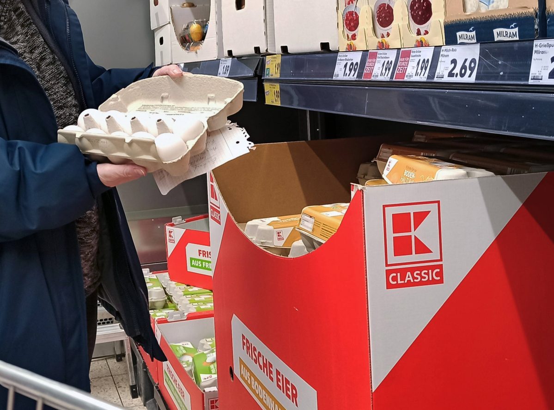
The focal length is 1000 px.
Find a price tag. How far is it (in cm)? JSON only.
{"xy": [458, 64], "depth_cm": 124.9}
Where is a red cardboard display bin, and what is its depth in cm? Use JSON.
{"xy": [189, 251], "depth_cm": 283.1}
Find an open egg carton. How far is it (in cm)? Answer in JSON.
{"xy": [157, 120], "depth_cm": 137.6}
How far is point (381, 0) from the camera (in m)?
1.449
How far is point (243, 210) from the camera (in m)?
1.906
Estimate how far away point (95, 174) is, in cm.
139.8
